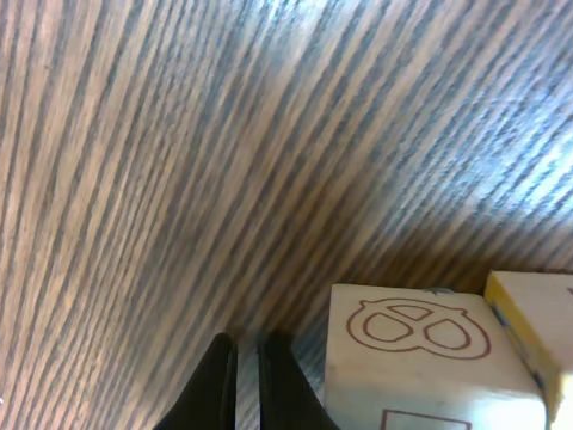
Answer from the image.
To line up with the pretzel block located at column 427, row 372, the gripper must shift right.
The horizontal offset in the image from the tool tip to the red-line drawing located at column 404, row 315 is 3.0 cm to the right.
